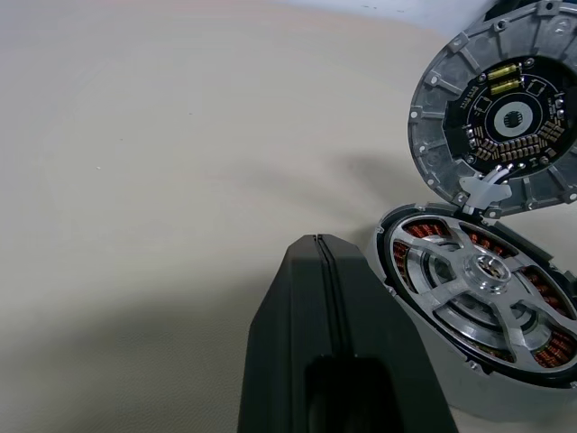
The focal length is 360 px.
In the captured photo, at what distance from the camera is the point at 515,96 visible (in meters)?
0.149

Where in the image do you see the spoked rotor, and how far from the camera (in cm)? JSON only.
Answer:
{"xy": [450, 271], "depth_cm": 13.7}

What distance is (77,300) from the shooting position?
0.410ft

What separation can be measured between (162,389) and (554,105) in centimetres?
18.4

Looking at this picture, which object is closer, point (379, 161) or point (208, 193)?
point (208, 193)

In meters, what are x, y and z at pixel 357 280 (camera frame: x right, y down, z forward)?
(0.014, 0.013, 0.072)

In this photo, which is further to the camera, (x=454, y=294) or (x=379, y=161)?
(x=379, y=161)

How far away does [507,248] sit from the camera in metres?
0.161

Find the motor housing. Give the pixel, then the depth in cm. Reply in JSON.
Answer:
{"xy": [421, 233], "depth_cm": 15.6}

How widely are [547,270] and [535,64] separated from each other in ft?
0.290

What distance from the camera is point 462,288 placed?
129 millimetres

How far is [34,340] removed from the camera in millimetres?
112

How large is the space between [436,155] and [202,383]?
0.141m

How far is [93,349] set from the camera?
0.115m

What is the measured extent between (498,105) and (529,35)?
0.028 m

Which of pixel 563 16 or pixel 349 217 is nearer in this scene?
pixel 563 16

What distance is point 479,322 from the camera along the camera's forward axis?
12.5 cm

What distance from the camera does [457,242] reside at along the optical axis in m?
0.153

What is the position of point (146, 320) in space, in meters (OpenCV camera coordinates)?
(-0.050, 0.036, 0.125)
